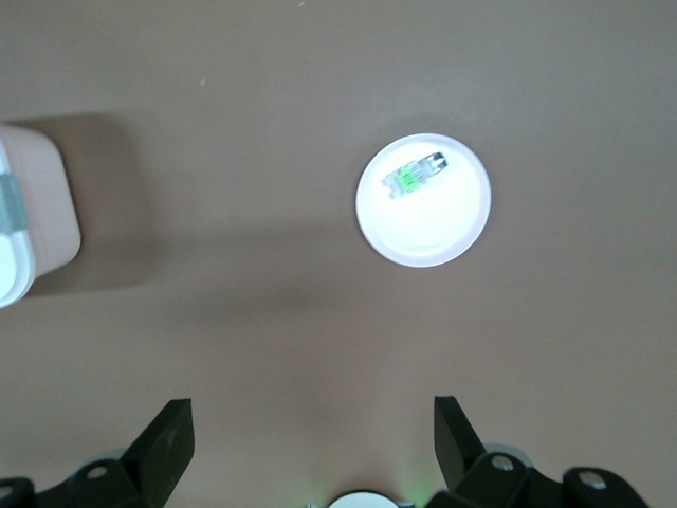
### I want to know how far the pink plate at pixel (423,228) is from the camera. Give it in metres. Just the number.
0.592

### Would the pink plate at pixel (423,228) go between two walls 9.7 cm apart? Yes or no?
no

